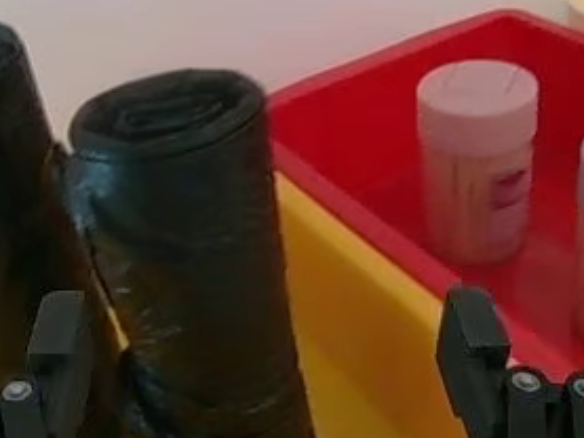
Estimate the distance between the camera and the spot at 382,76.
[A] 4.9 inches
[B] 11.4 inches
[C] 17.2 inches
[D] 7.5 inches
[C] 17.2 inches

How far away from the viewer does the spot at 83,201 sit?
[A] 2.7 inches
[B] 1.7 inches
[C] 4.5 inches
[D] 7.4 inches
[D] 7.4 inches

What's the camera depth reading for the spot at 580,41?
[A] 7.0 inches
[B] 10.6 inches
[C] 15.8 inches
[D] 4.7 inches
[C] 15.8 inches

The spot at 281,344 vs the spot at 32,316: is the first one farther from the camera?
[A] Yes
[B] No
[B] No

